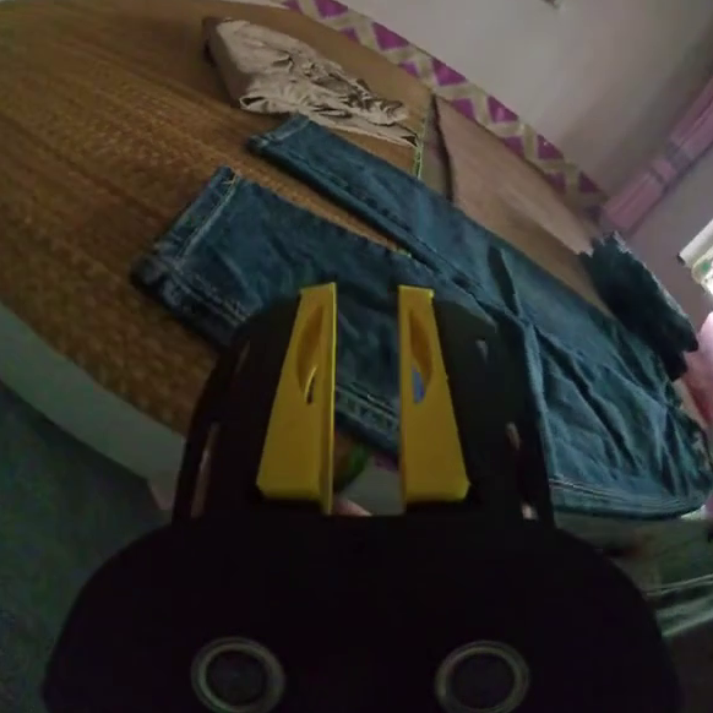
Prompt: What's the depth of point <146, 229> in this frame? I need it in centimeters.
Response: 28.1

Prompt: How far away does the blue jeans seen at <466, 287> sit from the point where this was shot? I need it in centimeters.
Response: 48.6

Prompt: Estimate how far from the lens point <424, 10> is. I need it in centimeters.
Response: 121.4

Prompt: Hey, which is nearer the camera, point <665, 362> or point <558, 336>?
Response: point <558, 336>

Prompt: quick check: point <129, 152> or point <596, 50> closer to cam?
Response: point <129, 152>

